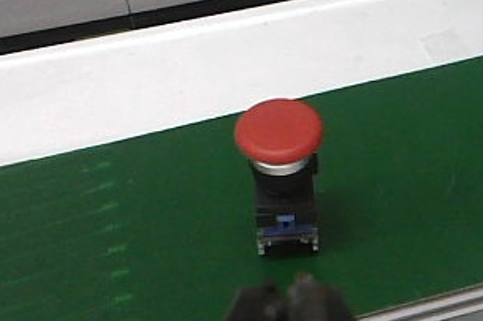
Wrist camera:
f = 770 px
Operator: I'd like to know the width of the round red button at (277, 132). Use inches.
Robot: 1.5
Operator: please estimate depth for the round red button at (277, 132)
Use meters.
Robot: 0.330
